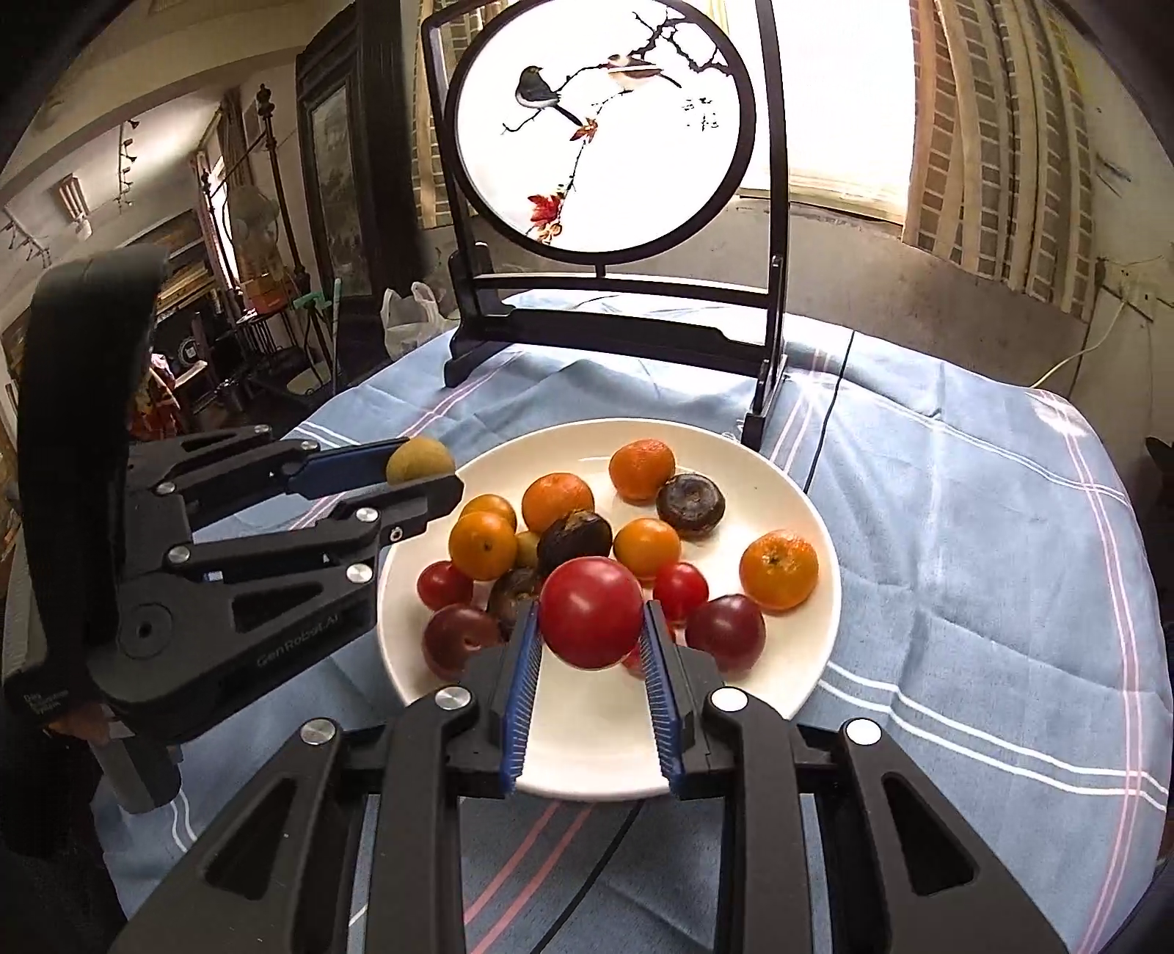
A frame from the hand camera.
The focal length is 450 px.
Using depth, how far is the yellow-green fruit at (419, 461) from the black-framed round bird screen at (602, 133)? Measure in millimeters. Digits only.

342

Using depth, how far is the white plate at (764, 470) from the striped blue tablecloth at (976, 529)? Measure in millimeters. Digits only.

187

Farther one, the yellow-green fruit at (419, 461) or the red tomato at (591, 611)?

yellow-green fruit

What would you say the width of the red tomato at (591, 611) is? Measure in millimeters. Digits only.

27

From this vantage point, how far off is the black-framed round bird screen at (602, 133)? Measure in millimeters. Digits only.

298

